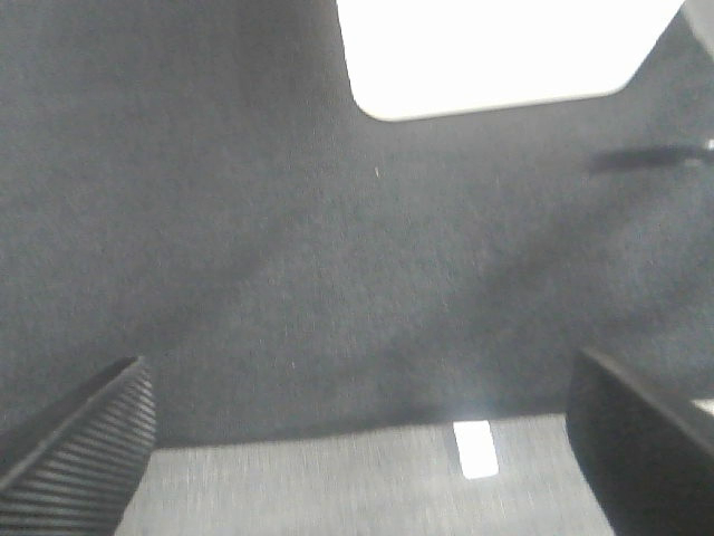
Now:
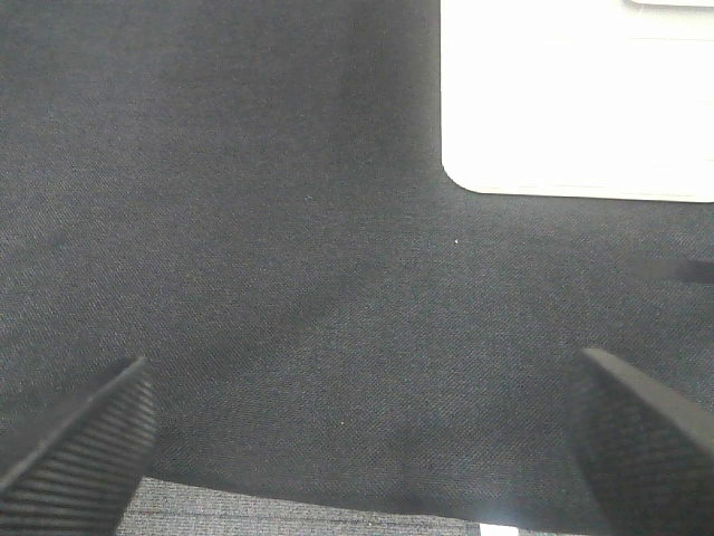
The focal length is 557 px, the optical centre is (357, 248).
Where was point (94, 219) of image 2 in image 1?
[5, 209]
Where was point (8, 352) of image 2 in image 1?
out of view
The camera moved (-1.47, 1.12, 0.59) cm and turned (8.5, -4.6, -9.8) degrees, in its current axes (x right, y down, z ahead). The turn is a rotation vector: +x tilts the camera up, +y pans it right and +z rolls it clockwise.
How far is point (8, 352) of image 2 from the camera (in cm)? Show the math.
Same point in image 1: out of view, so can't triangulate
Depth by eye: about 26.0 cm
